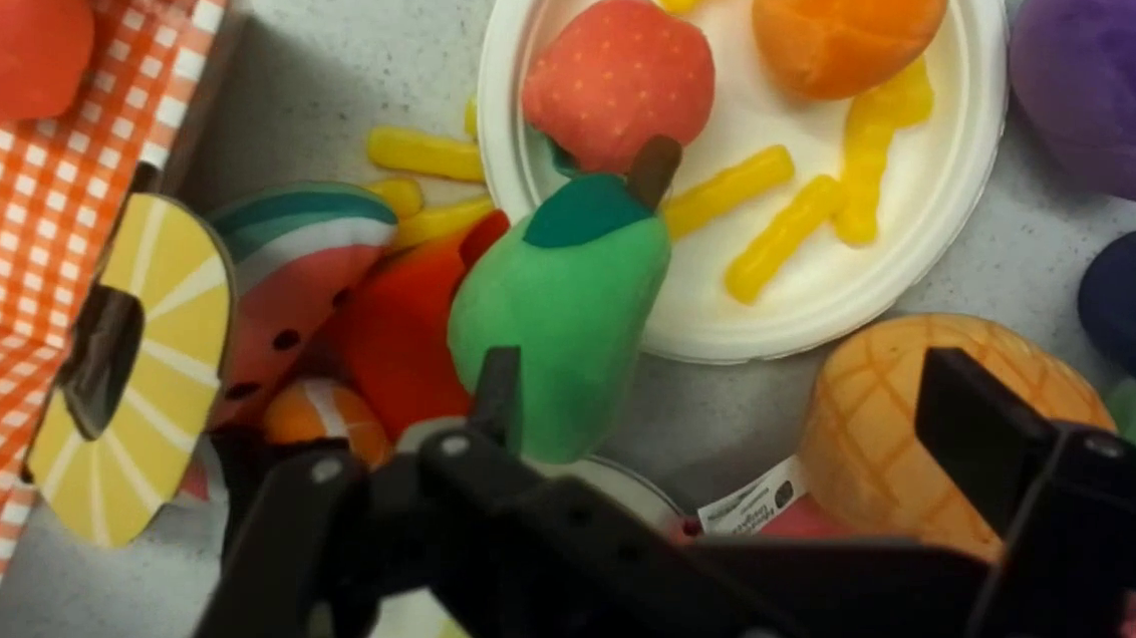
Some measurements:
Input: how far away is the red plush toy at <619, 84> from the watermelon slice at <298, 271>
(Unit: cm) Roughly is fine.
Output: Straight line: 10 centimeters.
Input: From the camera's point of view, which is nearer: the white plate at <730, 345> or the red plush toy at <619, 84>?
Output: The red plush toy is nearer the lens.
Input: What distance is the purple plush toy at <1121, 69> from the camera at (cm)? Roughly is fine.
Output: Maybe 20 centimeters.
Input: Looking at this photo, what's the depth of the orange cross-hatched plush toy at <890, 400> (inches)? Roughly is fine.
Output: It's 9 inches away.
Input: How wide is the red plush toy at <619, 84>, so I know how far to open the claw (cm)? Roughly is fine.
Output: Best guess: 5 centimeters.
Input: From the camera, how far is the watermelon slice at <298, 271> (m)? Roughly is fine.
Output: 0.20 meters, roughly.
